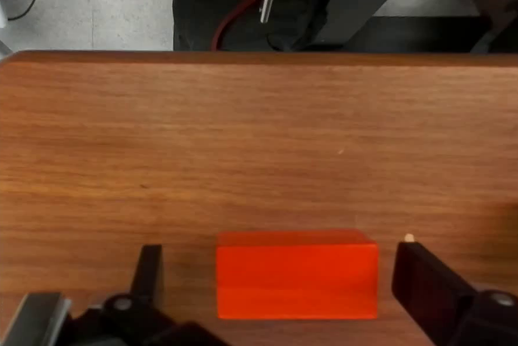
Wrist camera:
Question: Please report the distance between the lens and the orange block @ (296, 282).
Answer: Approx. 15.7 centimetres

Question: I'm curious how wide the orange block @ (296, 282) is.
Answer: Approx. 3.5 centimetres

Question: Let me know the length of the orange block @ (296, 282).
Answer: Approx. 5.8 centimetres

